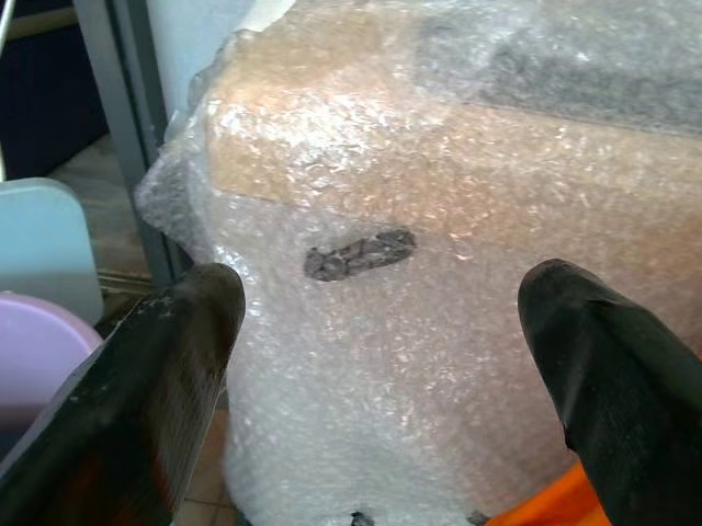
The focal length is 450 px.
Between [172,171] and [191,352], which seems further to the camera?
[172,171]

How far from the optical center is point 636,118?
0.161 meters

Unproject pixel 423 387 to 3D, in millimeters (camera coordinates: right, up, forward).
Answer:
(37, -68, 242)

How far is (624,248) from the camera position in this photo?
18.1cm

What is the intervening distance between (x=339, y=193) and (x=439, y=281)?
61 mm

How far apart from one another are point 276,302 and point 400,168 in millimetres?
99

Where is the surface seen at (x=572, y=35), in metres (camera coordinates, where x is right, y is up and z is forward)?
(0.082, 0.086, 0.168)

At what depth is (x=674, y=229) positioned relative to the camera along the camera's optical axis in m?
0.173

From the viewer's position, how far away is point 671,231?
0.570 feet

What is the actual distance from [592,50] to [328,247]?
0.433 feet

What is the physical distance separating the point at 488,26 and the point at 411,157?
58mm

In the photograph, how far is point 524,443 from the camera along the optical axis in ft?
0.806

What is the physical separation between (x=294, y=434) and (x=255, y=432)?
35 millimetres

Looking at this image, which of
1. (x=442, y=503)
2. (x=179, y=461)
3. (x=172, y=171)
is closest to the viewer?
(x=179, y=461)

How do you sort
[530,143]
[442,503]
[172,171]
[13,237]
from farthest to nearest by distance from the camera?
[13,237], [442,503], [172,171], [530,143]

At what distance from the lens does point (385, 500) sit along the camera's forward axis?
31.7cm

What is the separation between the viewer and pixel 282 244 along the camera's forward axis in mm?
214

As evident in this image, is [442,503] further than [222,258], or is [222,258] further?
[442,503]

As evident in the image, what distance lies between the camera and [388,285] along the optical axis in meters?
0.211

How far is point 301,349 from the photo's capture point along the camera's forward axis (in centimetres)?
24.7

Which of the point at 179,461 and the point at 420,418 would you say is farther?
the point at 420,418

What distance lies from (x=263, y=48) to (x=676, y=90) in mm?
160

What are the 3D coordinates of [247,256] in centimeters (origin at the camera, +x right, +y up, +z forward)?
(-5.5, 0.3, 22.7)
